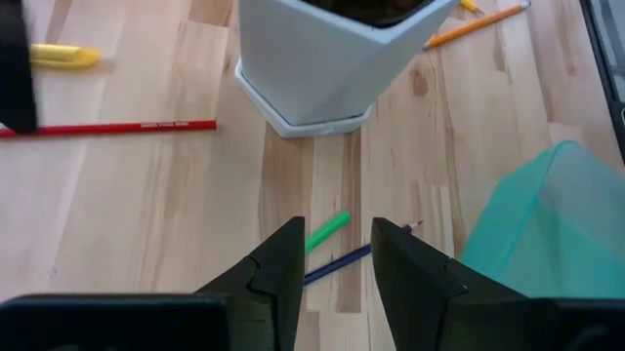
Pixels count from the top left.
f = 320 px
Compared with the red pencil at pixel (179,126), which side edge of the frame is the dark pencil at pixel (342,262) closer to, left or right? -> Right
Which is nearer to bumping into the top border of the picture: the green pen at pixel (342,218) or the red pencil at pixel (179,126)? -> The red pencil
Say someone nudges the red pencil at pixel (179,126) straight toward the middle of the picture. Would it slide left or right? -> Right
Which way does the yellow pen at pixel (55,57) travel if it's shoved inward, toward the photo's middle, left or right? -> Right
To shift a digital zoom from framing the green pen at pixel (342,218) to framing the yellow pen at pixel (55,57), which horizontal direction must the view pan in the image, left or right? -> Left
